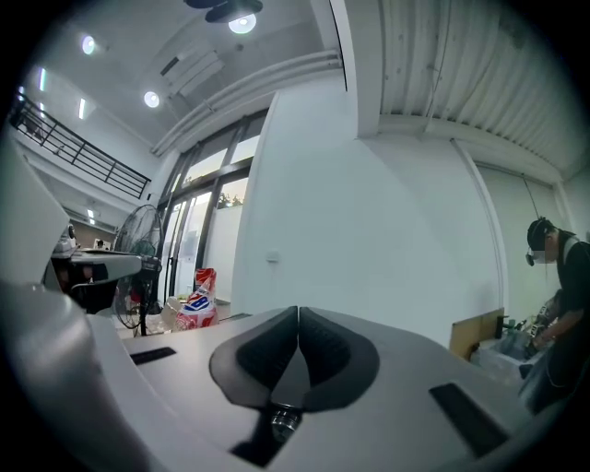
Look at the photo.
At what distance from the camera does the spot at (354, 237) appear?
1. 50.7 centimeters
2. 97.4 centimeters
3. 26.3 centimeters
2.
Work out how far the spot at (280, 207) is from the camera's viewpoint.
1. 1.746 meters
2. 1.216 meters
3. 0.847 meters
2.
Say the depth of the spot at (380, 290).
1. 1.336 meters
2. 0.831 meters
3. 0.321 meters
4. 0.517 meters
2.
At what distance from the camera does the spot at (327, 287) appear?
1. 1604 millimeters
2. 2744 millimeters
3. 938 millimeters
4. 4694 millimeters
3.
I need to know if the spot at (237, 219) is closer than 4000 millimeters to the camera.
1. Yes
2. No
1.
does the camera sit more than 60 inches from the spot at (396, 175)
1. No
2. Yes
1.
